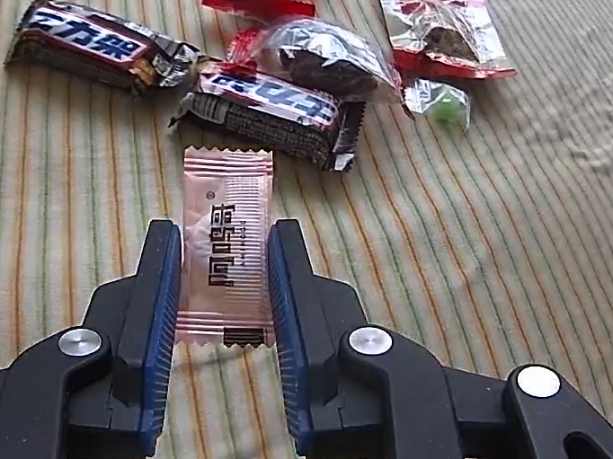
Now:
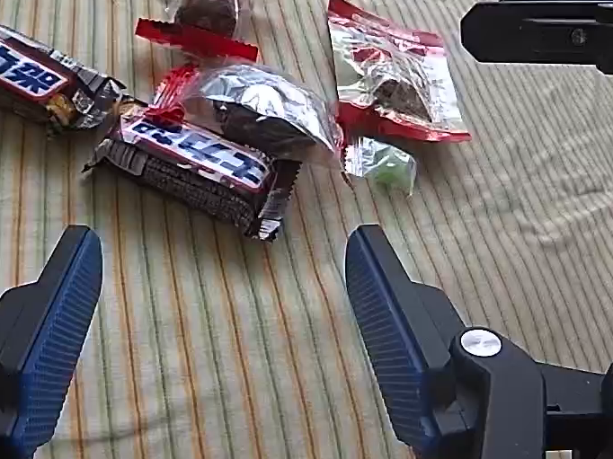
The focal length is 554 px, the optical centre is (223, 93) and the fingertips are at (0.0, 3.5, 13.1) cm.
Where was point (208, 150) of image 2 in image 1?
[281, 96]
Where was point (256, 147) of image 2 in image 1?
[324, 91]
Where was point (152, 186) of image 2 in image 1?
[234, 132]
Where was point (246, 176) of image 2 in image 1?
[319, 115]
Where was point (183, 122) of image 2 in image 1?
[257, 73]
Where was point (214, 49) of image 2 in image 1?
[274, 11]
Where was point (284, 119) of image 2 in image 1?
[348, 61]
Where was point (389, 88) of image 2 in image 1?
[437, 34]
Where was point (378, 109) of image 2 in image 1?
[429, 53]
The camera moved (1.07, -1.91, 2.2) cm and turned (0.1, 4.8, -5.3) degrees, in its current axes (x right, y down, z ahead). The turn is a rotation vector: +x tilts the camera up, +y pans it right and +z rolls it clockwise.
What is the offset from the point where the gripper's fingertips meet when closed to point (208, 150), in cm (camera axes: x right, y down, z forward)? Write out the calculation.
Same point in image 1: (281, 96)
Lens distortion: small
Corrected for the turn = (281, 96) rotated by (-0.1, -4.8, 5.3) degrees = (234, 100)
Disparity in y = 100 - 150 = -50 px
Pixels from centre = 100 - 93 = 7 px
Depth = (focal length * move down - pixels from centre * move ahead) / disparity = (554 * (-1.91) - 7 * 2.2) / (-50) = (-1058.14 - 15.4) / (-50) = -1073.54 / (-50) = 21.5 cm
Right of the camera = (x - centre x) * depth / focal length = (208 - 223) * 21.5 / 554 = -0.6 cm
Down from the camera = (y - centre y) * depth / focal length = (150 - 93) * 21.5 / 554 = 2.2 cm
From the fingertips = (right, down, depth) - fingertips = (-0.6, 2.2, 21.5) - (0.0, 3.5, 13.1) = (-0.6, -1.3, 8.4) cm
Is that point where the fingertips would close? no
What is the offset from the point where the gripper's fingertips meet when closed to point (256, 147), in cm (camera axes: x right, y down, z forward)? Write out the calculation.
Same point in image 1: (324, 91)
Lens distortion: small
Corrected for the turn = (324, 91) rotated by (-0.1, -4.8, 5.3) degrees = (276, 99)
Disparity in y = 99 - 147 = -48 px
Pixels from centre = 99 - 93 = 6 px
Depth = (focal length * move down - pixels from centre * move ahead) / disparity = (554 * (-1.91) - 6 * 2.2) / (-48) = (-1058.14 - 13.2) / (-48) = -1071.34 / (-48) = 22.3 cm
Right of the camera = (x - centre x) * depth / focal length = (256 - 223) * 22.3 / 554 = 1.3 cm
Down from the camera = (y - centre y) * depth / focal length = (147 - 93) * 22.3 / 554 = 2.2 cm
From the fingertips = (right, down, depth) - fingertips = (1.3, 2.2, 22.3) - (0.0, 3.5, 13.1) = (1.3, -1.3, 9.2) cm
Is that point where the fingertips would close? no
